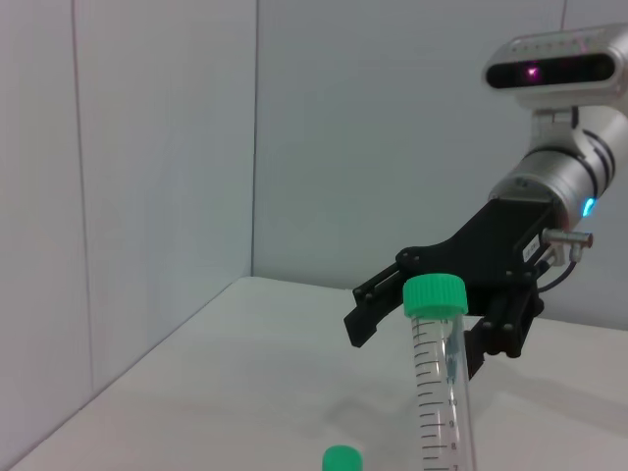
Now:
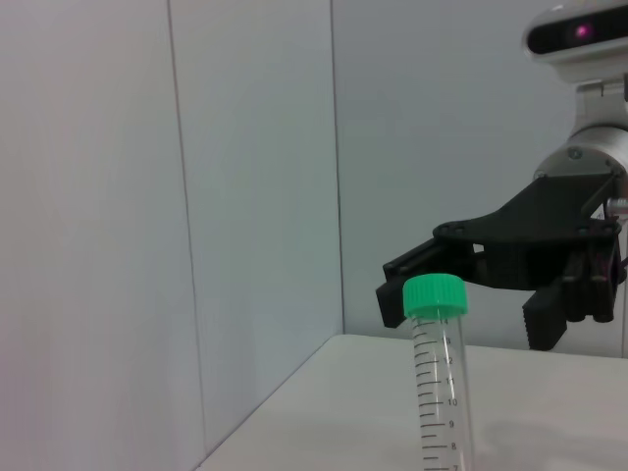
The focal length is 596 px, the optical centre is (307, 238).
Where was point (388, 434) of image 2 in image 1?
[287, 380]
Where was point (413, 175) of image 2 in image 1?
[337, 118]
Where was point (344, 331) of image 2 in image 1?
[253, 273]
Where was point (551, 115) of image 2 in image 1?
[480, 70]
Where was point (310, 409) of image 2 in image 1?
[210, 352]
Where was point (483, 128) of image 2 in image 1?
[412, 76]
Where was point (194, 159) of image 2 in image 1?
[94, 73]
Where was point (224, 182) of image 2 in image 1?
[129, 103]
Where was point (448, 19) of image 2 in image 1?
out of view
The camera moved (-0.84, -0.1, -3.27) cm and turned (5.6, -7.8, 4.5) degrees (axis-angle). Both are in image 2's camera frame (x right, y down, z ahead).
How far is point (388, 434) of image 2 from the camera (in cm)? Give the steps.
Same point in image 1: (287, 380)
Lens distortion: small
Without the rotation = (287, 380) rotated by (-5.6, 7.8, -4.5) degrees = (383, 442)
Shift in y = 442 − 434 = 8 px, too small to triangulate
Estimated depth ≈ 62.5 cm
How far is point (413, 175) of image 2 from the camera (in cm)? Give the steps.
Same point in image 1: (337, 118)
Lens distortion: small
Without the rotation = (337, 118) rotated by (-5.6, 7.8, -4.5) degrees = (411, 171)
Shift in y = 171 − 175 = -4 px, too small to triangulate
Estimated depth ≈ 85.6 cm
